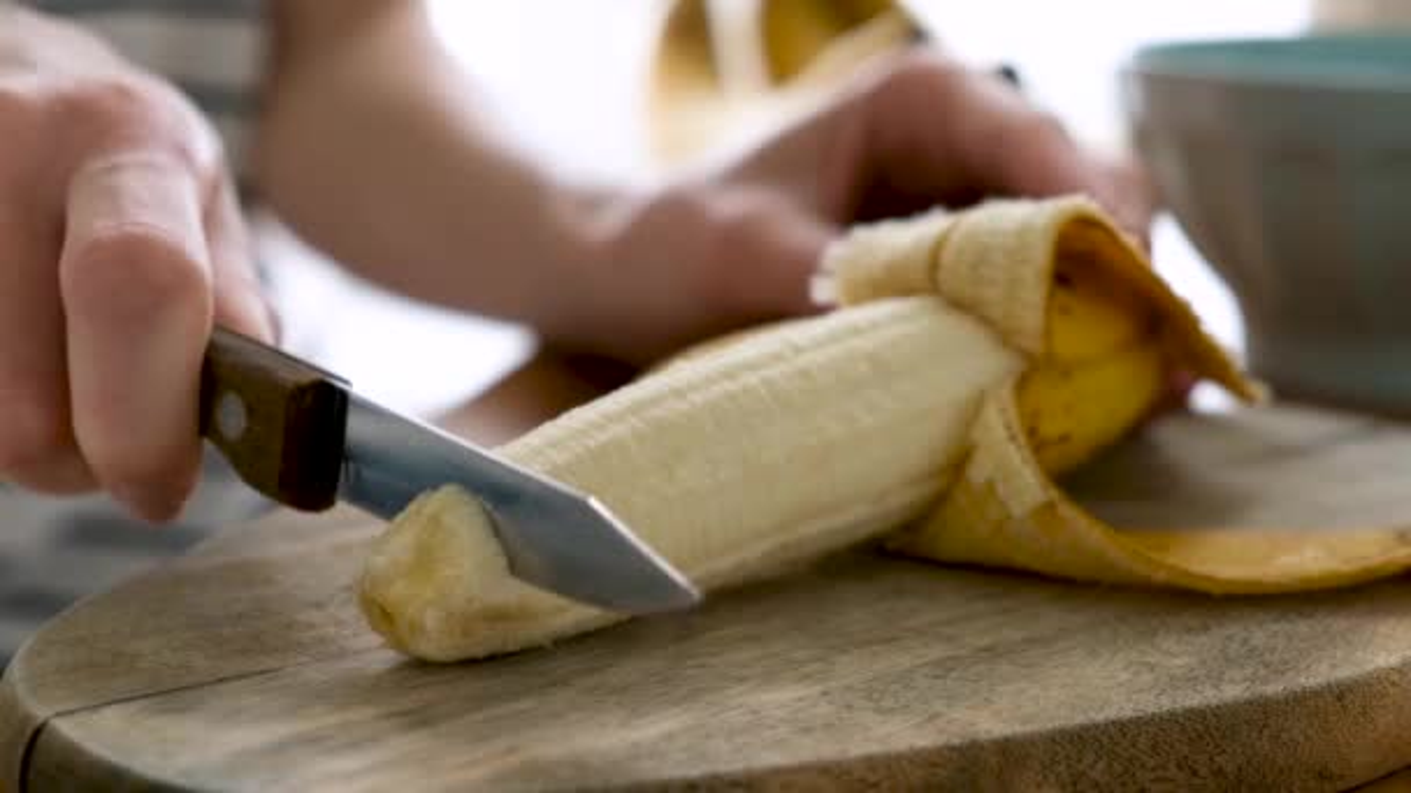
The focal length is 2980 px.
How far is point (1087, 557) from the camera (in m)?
0.564
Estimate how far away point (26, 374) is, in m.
0.537
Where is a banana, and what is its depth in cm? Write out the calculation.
Location: (834, 423)
Edges: (367, 610), (1161, 290)
Size in pixels = √((1161 - 367)² + (610 - 290)²) = 856 px
Real size ≈ 16.7 cm
Distance = focal length × real size / size in pixels = 2980 × 16.7 / 856 = 58.1 cm
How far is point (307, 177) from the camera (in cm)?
84.1
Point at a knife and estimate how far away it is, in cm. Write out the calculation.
Location: (404, 462)
Edges: (205, 383), (697, 601)
Size in pixels = √((697 - 205)² + (601 - 383)²) = 538 px
Real size ≈ 9.3 cm
Distance = focal length × real size / size in pixels = 2980 × 9.3 / 538 = 51.5 cm
